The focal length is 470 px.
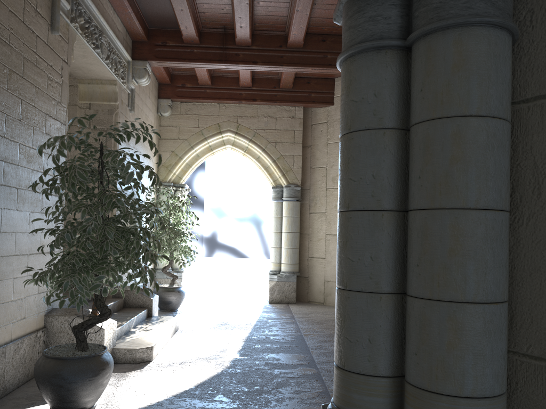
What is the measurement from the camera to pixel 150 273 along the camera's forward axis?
8.53 ft

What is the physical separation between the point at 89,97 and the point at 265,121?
2.81 meters

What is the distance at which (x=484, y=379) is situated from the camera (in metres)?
1.16

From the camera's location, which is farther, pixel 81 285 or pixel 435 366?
pixel 81 285

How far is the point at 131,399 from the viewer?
276 cm

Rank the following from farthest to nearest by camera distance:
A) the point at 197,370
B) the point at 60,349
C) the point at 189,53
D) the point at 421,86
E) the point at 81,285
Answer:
the point at 189,53, the point at 197,370, the point at 60,349, the point at 81,285, the point at 421,86

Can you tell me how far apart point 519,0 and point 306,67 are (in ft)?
14.1

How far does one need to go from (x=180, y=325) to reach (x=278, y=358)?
1.65 metres

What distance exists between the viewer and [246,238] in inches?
348

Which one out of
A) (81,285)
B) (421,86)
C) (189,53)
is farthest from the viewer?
(189,53)

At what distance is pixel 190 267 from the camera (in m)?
13.0

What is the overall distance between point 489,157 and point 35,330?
304 centimetres

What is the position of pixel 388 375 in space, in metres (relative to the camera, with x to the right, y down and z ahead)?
(0.32, 0.42, 1.31)

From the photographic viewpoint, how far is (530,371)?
48.7 inches

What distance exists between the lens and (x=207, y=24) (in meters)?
5.27

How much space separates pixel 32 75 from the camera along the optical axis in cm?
301

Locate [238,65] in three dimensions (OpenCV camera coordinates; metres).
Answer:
(-0.40, -1.85, 5.41)

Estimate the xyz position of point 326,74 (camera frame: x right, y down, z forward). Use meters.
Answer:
(0.77, -2.18, 6.79)

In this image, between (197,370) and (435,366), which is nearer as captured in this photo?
(435,366)

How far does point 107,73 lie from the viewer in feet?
15.2

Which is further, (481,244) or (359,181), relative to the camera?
(359,181)

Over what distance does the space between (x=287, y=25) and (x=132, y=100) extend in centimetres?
192

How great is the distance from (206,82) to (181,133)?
2.74 ft
